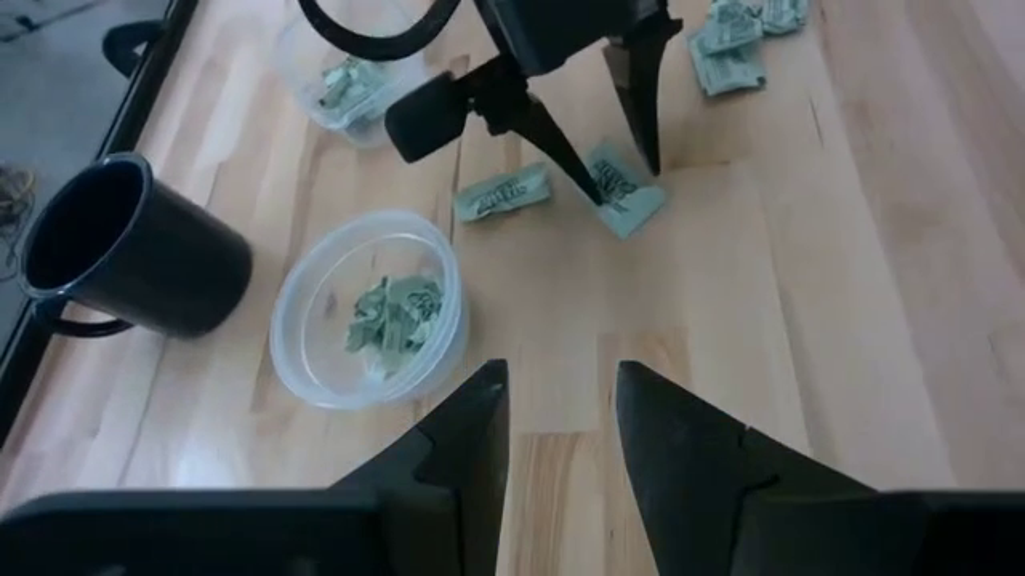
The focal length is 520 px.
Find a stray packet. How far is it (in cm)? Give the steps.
Location: (506, 192)
Opposite edges: (454, 209), (547, 179)
Apparent size = sqrt((547 - 454)**2 + (209 - 179)**2) = 98 px
Real size ~ 6.1 cm
Distance from the camera = focal length * real size / apparent size = 520 * 6.1 / 98 = 32.4 cm
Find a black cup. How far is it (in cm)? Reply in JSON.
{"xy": [133, 255], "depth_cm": 29.3}
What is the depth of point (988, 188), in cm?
22.9
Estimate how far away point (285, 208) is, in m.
0.387
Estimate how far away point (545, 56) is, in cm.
19.7
